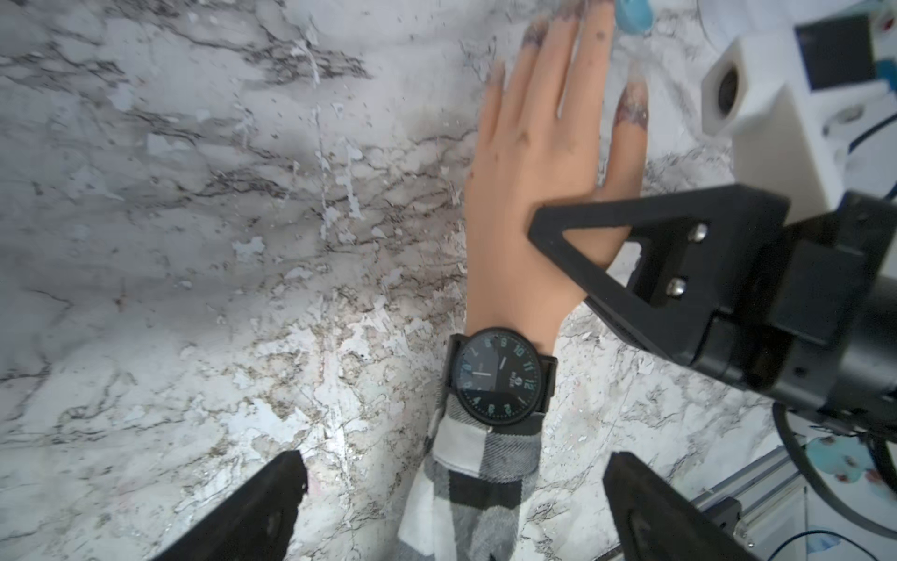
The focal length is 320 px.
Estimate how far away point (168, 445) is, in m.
0.16
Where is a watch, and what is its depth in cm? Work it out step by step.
Position in the image: (500, 377)
Endpoints: (444, 372), (554, 382)
Span in pixels = sqrt((554 - 444)^2 + (382 - 372)^2) = 110 px
Physical span: about 5.1 cm
Depth = focal length * physical span / span in pixels = 320 * 5.1 / 110 = 14.8 cm
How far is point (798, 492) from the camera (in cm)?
47.1
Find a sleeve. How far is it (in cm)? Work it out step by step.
Position in the image: (478, 472)
Endpoints: (417, 472), (529, 503)
Span in pixels = sqrt((529 - 417)^2 + (503 - 472)^2) = 116 px
Physical span: about 5.7 cm
Depth = focal length * physical span / span in pixels = 320 * 5.7 / 116 = 15.7 cm
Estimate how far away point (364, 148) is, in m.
0.20
